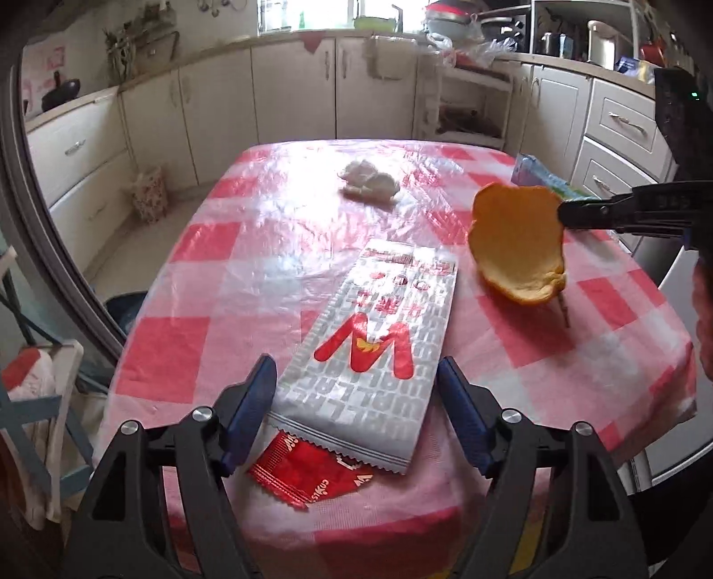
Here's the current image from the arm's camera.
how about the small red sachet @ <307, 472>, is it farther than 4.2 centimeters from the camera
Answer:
yes
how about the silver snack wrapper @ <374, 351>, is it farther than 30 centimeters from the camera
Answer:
no
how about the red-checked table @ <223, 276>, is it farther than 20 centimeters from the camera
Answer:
no
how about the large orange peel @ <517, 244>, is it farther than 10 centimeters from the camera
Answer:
yes
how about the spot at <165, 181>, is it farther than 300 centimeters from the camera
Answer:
no
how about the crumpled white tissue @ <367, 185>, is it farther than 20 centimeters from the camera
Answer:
yes
